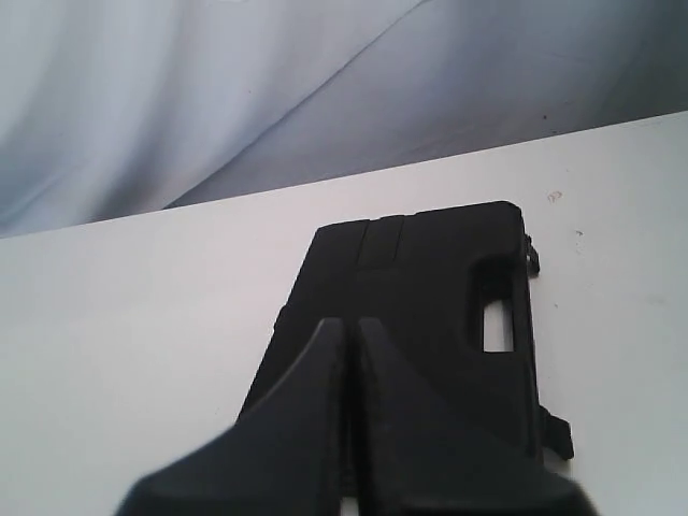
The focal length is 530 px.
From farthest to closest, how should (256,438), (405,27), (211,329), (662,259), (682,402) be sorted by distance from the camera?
1. (405,27)
2. (211,329)
3. (662,259)
4. (682,402)
5. (256,438)

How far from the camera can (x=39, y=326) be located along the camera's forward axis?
2.227 ft

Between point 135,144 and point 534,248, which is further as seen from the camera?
point 135,144

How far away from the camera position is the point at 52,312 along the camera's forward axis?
69.8cm

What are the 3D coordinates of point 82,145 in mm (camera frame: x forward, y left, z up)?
(1043, 509, 177)

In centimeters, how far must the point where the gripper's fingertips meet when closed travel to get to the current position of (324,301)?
35.7

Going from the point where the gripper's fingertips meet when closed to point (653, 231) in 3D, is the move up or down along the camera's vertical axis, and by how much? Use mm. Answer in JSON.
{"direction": "up", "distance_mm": 38}

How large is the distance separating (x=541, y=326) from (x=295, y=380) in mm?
406

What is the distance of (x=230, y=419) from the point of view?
46.9 cm

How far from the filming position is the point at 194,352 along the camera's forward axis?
554 millimetres

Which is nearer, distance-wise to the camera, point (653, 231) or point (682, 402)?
point (682, 402)

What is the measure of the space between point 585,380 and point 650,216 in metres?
0.204

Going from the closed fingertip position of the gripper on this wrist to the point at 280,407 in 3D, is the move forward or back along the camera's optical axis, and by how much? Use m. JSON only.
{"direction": "back", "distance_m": 0.042}

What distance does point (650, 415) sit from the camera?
14.34 inches

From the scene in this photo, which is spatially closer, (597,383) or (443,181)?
(597,383)

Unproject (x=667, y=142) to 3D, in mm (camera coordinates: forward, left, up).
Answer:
(593, -359, 104)

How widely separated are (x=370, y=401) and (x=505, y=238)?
16.30 inches

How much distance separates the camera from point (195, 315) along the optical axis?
0.603 metres

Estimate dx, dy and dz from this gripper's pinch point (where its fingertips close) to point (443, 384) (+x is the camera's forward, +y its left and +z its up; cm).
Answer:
(24.8, -6.8, -6.9)

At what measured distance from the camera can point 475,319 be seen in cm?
42.5

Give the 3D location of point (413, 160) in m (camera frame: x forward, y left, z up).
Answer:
(1.016, -0.135, 0.145)

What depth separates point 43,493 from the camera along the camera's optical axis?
46.7 centimetres

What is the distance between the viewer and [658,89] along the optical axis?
88.7cm

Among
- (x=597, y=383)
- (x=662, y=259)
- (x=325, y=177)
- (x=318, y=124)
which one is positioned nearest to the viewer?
(x=597, y=383)

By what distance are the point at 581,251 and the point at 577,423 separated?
7.25 inches

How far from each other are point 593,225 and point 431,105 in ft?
1.566

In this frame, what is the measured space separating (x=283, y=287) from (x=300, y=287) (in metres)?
0.096
